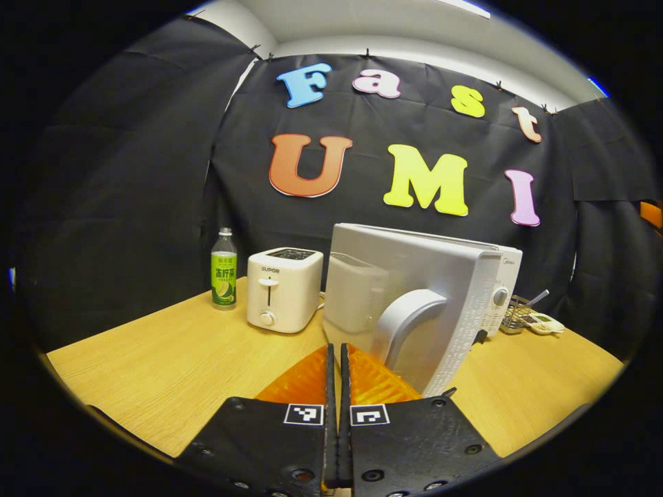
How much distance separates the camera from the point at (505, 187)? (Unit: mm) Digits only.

730

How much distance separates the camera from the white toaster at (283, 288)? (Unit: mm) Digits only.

379

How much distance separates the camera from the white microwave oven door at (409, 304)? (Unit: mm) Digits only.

137

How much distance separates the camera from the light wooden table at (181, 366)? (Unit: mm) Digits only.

221

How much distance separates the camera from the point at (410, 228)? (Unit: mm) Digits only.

812

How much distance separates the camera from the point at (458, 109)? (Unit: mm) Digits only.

732

